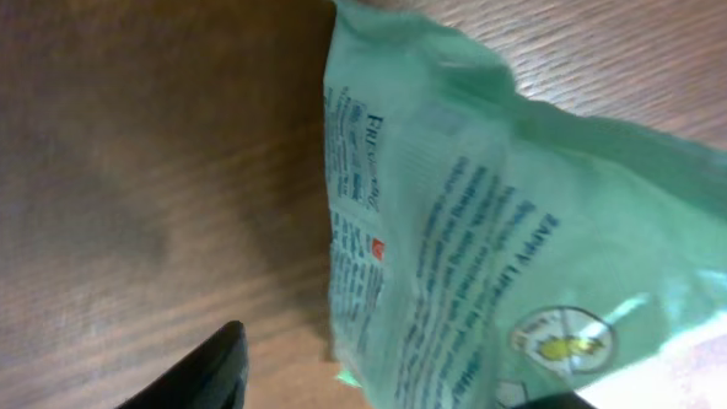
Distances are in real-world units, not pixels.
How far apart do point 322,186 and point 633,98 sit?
0.096 metres

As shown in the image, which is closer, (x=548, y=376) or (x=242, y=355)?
(x=548, y=376)

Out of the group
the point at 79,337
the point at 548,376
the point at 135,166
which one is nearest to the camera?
the point at 548,376

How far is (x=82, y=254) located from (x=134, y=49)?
55mm

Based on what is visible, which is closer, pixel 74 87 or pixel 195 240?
pixel 74 87

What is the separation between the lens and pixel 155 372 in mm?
128

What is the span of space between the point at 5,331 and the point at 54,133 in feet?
0.205

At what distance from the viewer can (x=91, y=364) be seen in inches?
4.70

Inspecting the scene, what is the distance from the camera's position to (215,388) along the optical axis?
7.5 cm

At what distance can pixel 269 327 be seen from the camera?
13.1cm

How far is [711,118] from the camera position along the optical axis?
13.4cm

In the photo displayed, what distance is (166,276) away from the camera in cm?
10.9

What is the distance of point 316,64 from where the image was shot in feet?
0.291

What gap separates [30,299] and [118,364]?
34mm

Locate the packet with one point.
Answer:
(518, 225)

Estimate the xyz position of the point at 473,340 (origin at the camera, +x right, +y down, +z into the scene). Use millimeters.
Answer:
(19, 24, 70)

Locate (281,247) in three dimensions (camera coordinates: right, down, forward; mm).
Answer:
(-23, 12, 114)

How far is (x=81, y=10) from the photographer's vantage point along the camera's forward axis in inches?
2.82
